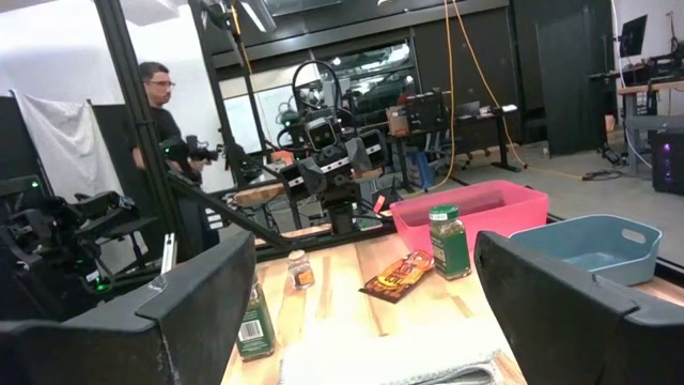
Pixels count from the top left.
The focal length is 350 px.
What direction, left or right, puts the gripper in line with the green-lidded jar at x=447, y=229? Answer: Right!
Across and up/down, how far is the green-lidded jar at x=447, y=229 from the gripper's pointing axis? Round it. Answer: 14cm right, then 17cm down.
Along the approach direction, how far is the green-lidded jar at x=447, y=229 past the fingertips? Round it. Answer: 36cm forward.
